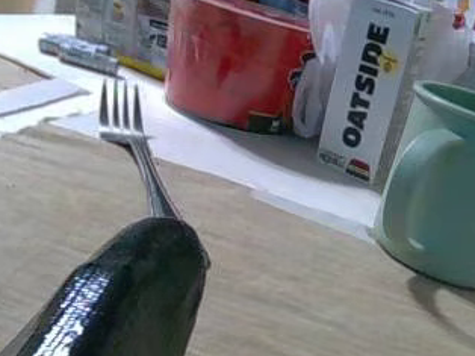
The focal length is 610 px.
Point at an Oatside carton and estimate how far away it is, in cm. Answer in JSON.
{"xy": [369, 99], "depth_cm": 39.7}
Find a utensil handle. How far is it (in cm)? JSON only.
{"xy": [433, 144], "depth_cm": 26.2}
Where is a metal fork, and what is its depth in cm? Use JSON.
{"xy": [121, 129], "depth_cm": 35.4}
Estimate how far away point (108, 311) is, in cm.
6.9
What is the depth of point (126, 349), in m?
0.068
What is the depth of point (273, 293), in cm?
23.1
